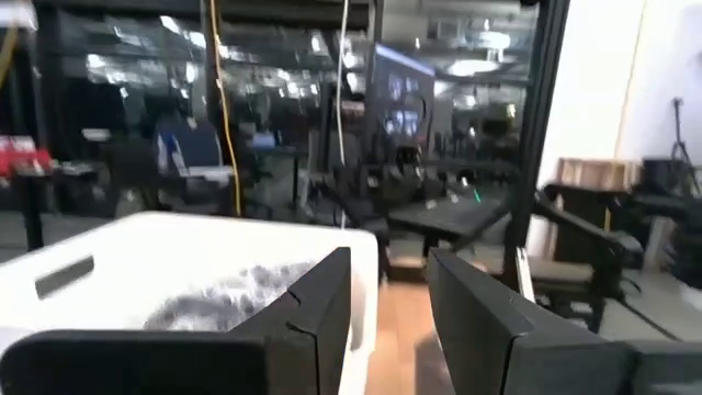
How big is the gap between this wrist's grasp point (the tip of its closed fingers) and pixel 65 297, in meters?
0.43

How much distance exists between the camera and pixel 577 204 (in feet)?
8.73

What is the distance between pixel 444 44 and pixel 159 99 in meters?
2.58

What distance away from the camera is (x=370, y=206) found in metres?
0.87

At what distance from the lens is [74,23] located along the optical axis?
9.544ft

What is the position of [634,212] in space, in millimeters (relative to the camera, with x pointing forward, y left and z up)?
(2707, -2162, -86)

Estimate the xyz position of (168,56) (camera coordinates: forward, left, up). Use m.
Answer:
(3.005, 1.585, 1.235)

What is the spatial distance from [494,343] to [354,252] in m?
0.40

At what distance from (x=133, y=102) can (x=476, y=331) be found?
366.2 cm

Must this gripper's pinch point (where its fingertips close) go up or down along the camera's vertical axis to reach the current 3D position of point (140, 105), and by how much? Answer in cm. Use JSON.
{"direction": "up", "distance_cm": 84.6}

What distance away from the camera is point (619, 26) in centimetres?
268.9

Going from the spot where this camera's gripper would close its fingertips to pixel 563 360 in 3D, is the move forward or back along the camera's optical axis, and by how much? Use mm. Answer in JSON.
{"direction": "back", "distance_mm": 62}

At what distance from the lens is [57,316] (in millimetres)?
368

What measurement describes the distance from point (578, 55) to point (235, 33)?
2793 millimetres

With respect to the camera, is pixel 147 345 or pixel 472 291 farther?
pixel 472 291

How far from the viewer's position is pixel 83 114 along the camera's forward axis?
297.0cm

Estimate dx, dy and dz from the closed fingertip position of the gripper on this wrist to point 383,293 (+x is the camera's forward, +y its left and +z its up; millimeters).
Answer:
(567, -46, -157)

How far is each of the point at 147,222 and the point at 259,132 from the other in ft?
9.10

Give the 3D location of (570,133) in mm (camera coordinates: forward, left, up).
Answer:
(2898, -1784, 558)

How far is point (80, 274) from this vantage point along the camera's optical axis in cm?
40.3

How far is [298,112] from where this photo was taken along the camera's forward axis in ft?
10.23

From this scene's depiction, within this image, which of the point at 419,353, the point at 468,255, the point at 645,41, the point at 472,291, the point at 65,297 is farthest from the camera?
the point at 645,41

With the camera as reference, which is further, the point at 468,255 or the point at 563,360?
the point at 468,255

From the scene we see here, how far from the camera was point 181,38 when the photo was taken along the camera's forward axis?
2.97 metres

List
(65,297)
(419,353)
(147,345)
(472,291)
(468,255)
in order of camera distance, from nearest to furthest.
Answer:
(147,345), (472,291), (65,297), (419,353), (468,255)

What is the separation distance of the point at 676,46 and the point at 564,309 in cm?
300.7

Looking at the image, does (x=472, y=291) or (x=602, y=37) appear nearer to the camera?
(x=472, y=291)
